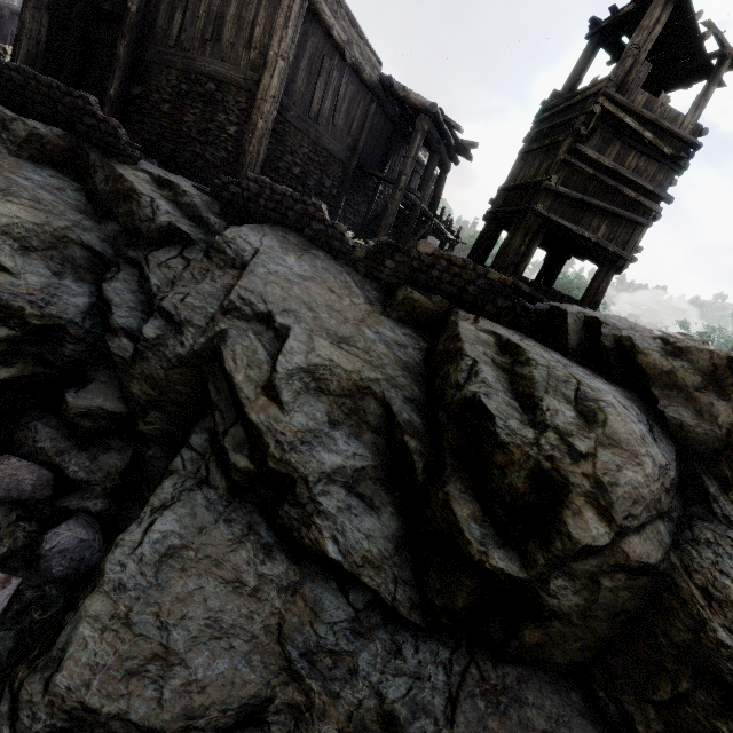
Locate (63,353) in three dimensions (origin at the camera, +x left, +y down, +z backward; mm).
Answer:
(4772, -207, -5773)

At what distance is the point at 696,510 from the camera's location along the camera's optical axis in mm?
4258

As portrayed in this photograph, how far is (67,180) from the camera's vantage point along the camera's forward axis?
6.73m

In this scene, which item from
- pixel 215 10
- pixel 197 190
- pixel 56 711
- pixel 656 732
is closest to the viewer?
pixel 56 711

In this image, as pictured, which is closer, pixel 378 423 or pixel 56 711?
pixel 56 711

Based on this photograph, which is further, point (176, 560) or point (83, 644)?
point (176, 560)

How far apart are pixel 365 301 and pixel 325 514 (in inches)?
144

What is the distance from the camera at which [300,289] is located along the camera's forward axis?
6086 mm

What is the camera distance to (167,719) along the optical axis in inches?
131

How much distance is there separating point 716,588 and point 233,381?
581 centimetres

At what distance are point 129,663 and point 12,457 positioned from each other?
3563 mm

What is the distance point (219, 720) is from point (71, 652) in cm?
150

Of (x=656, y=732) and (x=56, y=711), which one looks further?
(x=656, y=732)

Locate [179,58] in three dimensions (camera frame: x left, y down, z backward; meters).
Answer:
(4.98, -8.17, -9.74)

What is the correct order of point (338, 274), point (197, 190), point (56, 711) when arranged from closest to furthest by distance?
point (56, 711) → point (338, 274) → point (197, 190)

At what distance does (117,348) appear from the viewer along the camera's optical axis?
5.77 m

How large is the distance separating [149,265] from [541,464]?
6.81 metres

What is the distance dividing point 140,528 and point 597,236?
43.3ft

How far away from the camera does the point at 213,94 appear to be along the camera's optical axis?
938 centimetres

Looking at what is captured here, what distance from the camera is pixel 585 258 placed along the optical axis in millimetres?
12867

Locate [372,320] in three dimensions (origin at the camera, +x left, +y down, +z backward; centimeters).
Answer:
(-11, -79, -625)

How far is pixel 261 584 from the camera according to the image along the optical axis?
4211 mm

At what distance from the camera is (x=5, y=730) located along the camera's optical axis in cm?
306
